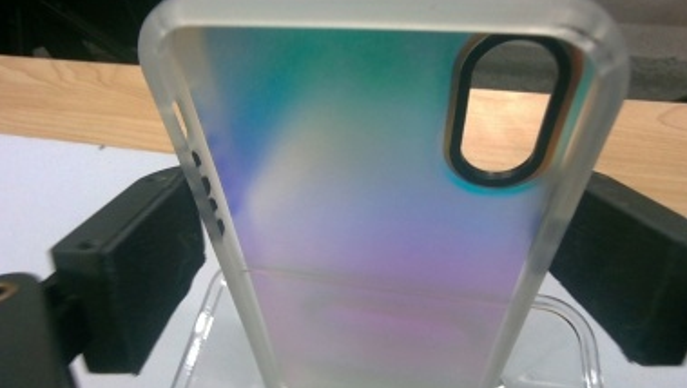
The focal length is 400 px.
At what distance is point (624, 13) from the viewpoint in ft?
4.04

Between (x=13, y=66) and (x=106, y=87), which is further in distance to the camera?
(x=13, y=66)

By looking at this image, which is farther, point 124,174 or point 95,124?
point 95,124

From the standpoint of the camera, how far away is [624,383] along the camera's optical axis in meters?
0.14

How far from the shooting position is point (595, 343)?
0.15 m

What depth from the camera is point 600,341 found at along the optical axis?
15.4 cm

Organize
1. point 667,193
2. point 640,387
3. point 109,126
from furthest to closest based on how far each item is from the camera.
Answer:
point 109,126
point 667,193
point 640,387

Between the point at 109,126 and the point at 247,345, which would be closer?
the point at 247,345

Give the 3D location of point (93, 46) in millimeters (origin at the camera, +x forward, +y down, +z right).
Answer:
(1293, -493, -833)

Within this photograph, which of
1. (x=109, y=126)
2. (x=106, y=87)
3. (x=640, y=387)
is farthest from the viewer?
(x=106, y=87)

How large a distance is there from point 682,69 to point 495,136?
1.30 m

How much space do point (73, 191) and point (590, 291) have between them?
0.26 metres

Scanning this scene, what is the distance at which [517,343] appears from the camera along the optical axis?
15.7 cm

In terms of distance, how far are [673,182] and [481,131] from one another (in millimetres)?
111

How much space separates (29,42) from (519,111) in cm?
147.5

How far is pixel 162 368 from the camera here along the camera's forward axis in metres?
0.17

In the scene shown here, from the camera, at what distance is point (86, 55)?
50.92 inches

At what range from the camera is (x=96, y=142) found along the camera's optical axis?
0.936 feet

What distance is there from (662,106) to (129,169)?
0.34 m

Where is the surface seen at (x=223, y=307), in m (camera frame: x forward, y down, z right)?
(0.182, 0.052, -0.055)

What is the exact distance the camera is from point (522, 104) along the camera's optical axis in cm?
27.6

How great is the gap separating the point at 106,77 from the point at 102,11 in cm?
113.7

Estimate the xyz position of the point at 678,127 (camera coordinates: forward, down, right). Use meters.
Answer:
(0.243, -0.041, 0.207)
